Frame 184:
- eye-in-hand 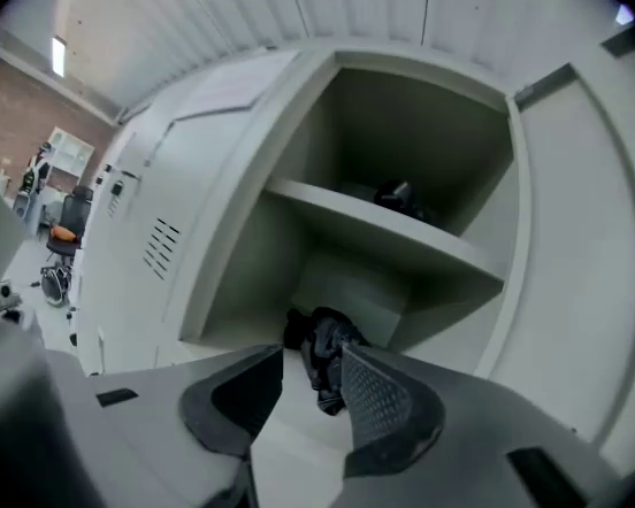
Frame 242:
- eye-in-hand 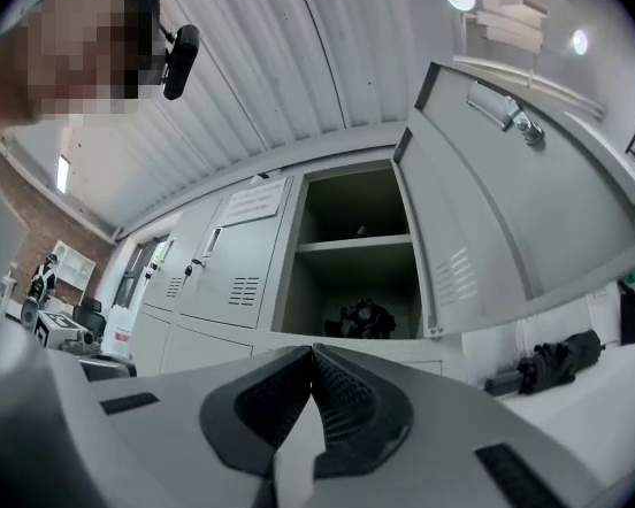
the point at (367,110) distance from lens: 1146 millimetres
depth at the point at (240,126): 1278 millimetres
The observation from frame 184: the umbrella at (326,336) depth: 181 millimetres
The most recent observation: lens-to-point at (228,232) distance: 458 millimetres
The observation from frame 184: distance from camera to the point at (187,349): 136 millimetres
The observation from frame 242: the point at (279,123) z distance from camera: 1280 millimetres
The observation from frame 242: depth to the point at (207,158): 1586 millimetres
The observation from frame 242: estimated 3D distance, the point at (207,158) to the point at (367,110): 1667 millimetres
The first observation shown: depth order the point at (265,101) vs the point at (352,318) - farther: The point at (352,318)
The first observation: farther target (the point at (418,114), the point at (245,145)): The point at (418,114)
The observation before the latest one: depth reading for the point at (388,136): 293 millimetres
